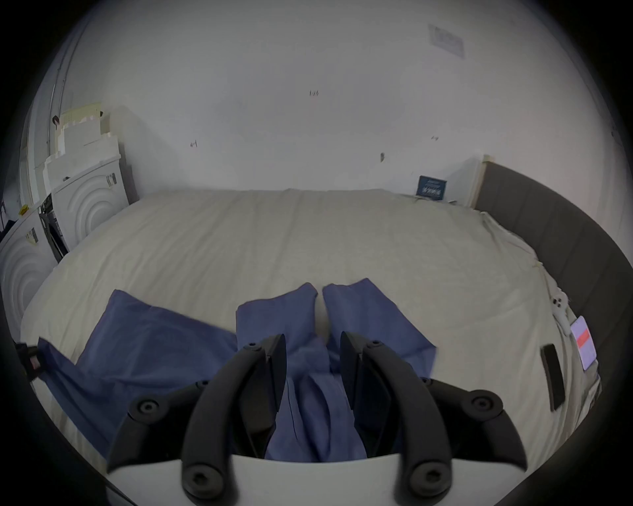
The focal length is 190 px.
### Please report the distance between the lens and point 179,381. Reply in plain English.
16.1 centimeters.

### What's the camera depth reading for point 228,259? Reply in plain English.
It's about 37.3 centimeters away.

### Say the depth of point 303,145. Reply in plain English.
It's roughly 77.5 centimeters from the lens.

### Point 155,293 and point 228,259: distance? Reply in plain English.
My estimate is 17.5 centimeters.

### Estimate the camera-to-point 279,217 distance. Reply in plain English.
Estimated at 55.3 centimeters.

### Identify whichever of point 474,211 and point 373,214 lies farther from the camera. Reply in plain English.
I think point 474,211.

